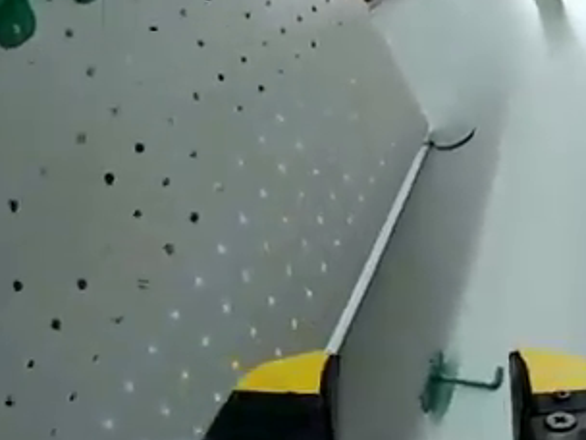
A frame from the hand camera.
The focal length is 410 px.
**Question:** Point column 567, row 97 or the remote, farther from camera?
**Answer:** There isn't a remote in this view.

**Question:** Point column 112, row 93 or point column 355, row 220: which one is nearer the camera?
**Answer:** Point column 112, row 93 is in front.

**Question:** What distance is there between point column 122, row 421 and point column 274, row 332? Measure in millimetres.
**Answer:** approx 124 mm

**Question:** Compare the depth of the small green hook and point column 384, row 201; which is closer to the camera?
**Answer:** The small green hook sits closer.

